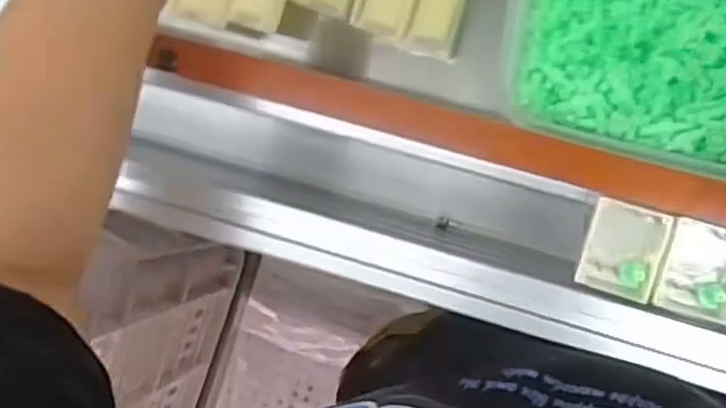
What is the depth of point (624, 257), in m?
0.338
